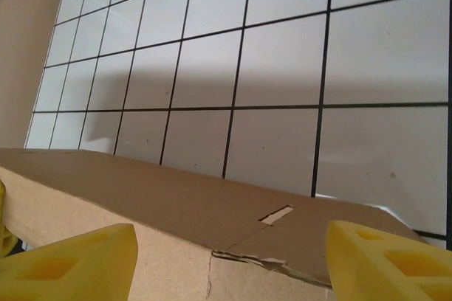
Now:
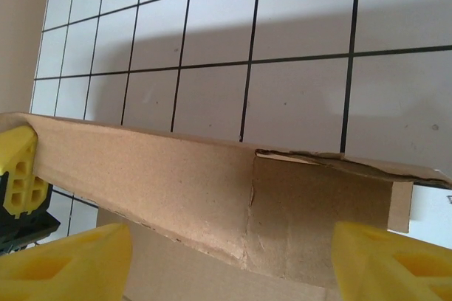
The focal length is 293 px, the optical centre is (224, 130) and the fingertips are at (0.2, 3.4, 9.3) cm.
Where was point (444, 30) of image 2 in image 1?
[397, 90]
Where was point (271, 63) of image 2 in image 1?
[251, 109]
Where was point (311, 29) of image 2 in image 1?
[286, 81]
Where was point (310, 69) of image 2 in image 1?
[285, 117]
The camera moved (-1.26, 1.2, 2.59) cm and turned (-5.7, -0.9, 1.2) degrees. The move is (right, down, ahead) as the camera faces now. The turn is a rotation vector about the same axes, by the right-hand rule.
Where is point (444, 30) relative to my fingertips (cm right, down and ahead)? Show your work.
In image 1: (397, 90)
Lens distortion: small
Corrected for the turn = (397, 90) rotated by (5.7, 0.9, -1.2) degrees = (406, 55)
Parallax in x = 406 - 444 = -38 px
Pixels from centre = 406 - 224 = 182 px
Depth = (focal length * move right - pixels from centre * move ahead) / parallax = (293 * (-1.26) - 182 * 2.59) / (-38) = (-369.18 - 471.38) / (-38) = -840.56 / (-38) = 22.1 cm
Right of the camera ≈ 16.8 cm
Down from the camera ≈ -7.7 cm
From the fingertips = (right, down, depth) - fingertips = (16.8, -7.7, 22.1) - (0.2, 3.4, 9.3) = (16.6, -11.1, 12.8) cm
Between the fingers? no
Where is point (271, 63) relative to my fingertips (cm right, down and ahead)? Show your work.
In image 1: (251, 109)
Lens distortion: small
Corrected for the turn = (251, 109) rotated by (5.7, 0.9, -1.2) degrees = (255, 79)
Parallax in x = 255 - 271 = -16 px
Pixels from centre = 255 - 224 = 31 px
Depth = (focal length * move right - pixels from centre * move ahead) / parallax = (293 * (-1.26) - 31 * 2.59) / (-16) = (-369.18 - 80.29) / (-16) = -449.47 / (-16) = 28.1 cm
Right of the camera = (x - centre x) * depth / focal length = (271 - 224) * 28.1 / 293 = 4.5 cm
Down from the camera = (y - centre y) * depth / focal length = (63 - 130) * 28.1 / 293 = -6.4 cm
From the fingertips = (right, down, depth) - fingertips = (4.5, -6.4, 28.1) - (0.2, 3.4, 9.3) = (4.3, -9.8, 18.8) cm
Between the fingers? no
